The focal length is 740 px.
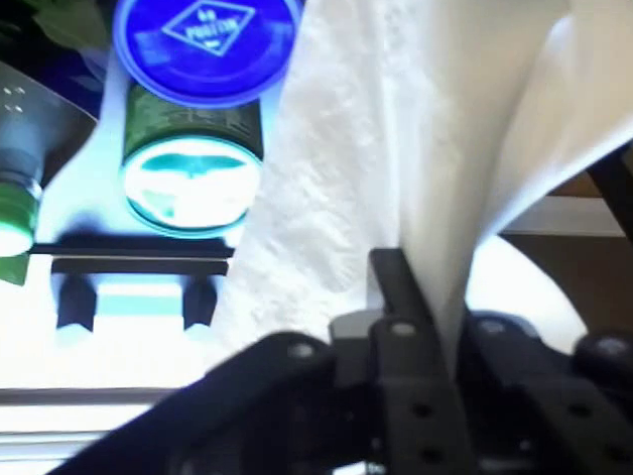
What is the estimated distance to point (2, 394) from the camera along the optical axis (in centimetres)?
122.0

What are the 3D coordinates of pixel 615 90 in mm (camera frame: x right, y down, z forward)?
(58, -29, 146)

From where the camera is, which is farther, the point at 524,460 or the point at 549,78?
the point at 549,78

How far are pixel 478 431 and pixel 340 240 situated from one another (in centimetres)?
6.7

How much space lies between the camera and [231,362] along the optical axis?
0.117m

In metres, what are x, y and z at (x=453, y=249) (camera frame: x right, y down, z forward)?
(0.027, 0.002, 0.147)

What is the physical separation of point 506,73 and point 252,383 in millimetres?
80

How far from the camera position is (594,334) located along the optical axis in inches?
5.06

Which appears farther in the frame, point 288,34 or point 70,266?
point 70,266

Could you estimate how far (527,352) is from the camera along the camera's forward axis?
0.123 metres

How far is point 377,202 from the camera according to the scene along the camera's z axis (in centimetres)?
16.5

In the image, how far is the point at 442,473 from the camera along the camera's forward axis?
87 millimetres

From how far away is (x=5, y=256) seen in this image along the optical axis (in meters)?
0.295

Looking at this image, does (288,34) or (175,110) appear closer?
(288,34)

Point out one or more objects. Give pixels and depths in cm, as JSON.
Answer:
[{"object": "white napkin", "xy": [351, 113], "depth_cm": 16.2}]

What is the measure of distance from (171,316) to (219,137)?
10.62 inches

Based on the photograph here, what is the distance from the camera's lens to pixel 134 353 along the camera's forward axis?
67.5 centimetres

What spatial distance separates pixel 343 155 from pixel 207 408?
78mm
